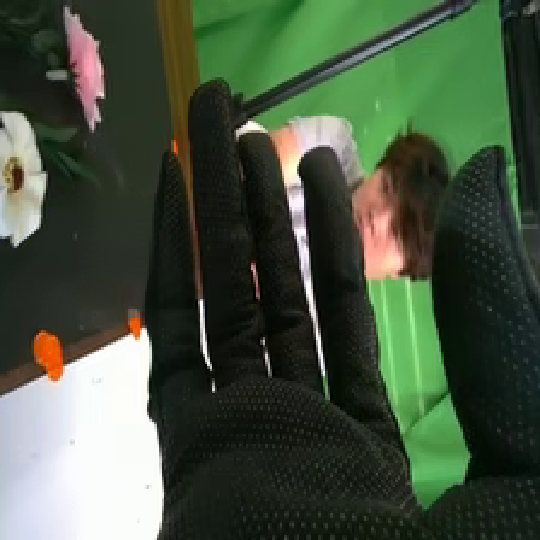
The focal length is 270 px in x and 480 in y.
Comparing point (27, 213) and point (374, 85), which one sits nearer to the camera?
point (27, 213)

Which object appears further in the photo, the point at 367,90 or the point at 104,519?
the point at 367,90

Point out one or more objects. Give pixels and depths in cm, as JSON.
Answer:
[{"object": "white flower", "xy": [22, 213], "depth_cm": 17.3}]

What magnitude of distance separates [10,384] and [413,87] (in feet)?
4.654

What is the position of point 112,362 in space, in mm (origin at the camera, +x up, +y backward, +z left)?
(-46, -232, 138)

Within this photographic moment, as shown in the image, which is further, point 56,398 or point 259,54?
point 259,54

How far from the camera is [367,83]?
4.067 ft

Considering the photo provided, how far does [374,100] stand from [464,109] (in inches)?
14.96

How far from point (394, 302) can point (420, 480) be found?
565mm

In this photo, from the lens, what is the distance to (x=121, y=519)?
222mm

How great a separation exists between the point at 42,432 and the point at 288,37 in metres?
1.434

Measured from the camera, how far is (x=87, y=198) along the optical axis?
0.229 m

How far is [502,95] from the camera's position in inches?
45.48

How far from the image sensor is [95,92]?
0.746ft

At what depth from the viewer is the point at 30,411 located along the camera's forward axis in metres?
0.167

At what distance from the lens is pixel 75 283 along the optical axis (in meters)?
0.208

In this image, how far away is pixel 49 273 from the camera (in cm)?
18.9

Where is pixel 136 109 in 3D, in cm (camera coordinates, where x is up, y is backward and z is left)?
(10.3, -31.2, 15.7)
